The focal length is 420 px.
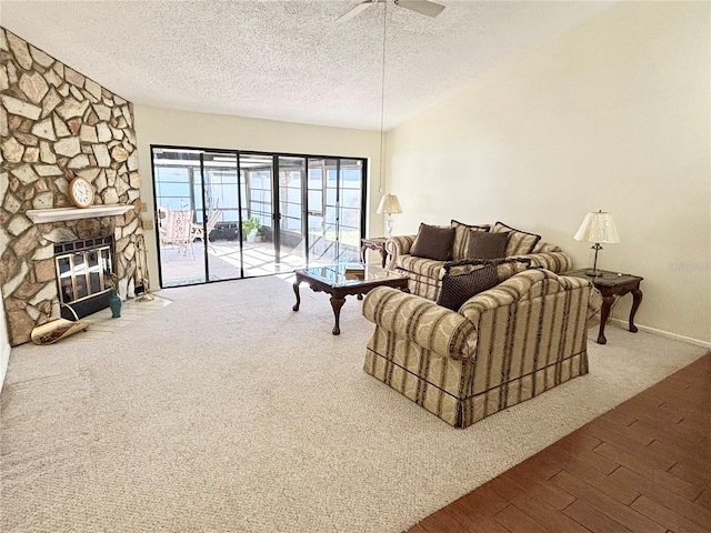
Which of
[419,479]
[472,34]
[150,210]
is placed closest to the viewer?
[419,479]

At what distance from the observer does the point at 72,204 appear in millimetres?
4184

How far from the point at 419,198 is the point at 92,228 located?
4.56m

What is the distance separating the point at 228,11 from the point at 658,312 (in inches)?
190

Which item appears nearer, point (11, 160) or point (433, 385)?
point (433, 385)

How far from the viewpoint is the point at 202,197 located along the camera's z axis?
5.96 m

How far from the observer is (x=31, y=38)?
136 inches

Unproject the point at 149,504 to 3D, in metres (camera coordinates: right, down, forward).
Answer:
(-0.94, 1.08, 1.93)

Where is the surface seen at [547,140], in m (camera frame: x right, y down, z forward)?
(2.25, -1.48, 4.99)

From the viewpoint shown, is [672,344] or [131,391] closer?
[131,391]

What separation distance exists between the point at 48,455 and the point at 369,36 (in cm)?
417

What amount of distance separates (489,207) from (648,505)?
4290 millimetres

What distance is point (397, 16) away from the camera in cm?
383

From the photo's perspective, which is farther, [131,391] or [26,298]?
[26,298]

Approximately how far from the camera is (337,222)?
741cm

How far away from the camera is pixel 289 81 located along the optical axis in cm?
495

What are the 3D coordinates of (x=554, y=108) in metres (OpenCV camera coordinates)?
(2.29, -1.82, 4.87)

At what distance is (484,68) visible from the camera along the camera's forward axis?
5.30 meters

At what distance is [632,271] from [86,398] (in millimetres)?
4963

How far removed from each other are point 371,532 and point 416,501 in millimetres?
280

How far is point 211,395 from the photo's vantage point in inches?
115

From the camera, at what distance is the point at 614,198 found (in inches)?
174

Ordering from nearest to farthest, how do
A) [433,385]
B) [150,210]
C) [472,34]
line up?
[433,385], [472,34], [150,210]
